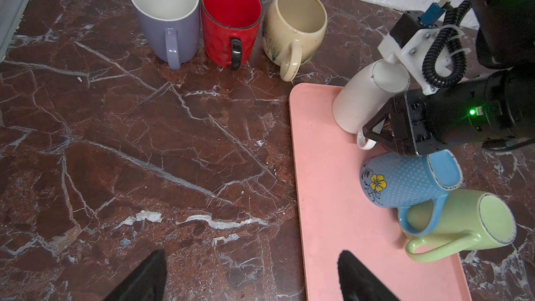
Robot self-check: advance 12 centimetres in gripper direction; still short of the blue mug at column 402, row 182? yes
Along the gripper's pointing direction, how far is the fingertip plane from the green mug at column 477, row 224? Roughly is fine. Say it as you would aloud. twelve centimetres
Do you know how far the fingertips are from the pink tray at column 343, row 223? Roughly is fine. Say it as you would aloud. twenty-seven centimetres
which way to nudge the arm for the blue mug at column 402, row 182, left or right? right
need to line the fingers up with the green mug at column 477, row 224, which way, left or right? right
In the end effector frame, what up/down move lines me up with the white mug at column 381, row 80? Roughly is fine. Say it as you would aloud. four centimetres up
